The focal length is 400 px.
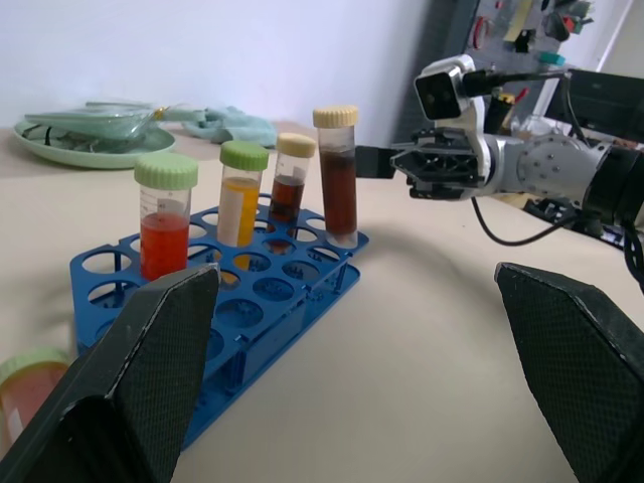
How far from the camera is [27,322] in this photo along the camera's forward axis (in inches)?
9.78

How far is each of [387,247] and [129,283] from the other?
28.2cm

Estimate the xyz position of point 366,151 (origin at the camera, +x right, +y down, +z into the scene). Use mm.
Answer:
(44, -89, 385)

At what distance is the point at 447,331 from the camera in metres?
0.320

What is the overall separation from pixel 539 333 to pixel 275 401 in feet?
0.591

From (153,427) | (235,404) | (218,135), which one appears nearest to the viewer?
(153,427)

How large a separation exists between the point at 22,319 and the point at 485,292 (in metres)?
0.379

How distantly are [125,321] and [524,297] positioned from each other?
0.082m

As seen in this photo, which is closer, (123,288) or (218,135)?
(123,288)

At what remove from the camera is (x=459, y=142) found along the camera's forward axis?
35.9 centimetres

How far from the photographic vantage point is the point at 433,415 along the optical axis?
9.51 inches

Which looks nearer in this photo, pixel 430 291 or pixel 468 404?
pixel 468 404

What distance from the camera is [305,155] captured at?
0.334 m

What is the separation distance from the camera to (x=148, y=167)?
21.7 centimetres

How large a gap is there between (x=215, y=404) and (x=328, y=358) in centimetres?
8.3

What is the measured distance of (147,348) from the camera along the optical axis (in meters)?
0.065

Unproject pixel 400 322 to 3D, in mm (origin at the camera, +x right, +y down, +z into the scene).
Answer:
(64, 65, 322)

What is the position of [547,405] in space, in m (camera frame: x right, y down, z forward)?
(0.045, 0.033, 0.078)

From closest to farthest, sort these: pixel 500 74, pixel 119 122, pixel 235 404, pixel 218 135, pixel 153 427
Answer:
pixel 153 427 < pixel 235 404 < pixel 500 74 < pixel 119 122 < pixel 218 135

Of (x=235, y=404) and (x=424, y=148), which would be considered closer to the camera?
(x=235, y=404)

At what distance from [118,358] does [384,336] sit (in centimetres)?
26.0

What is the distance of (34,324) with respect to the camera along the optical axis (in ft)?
0.816

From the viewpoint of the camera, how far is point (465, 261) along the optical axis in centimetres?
44.5
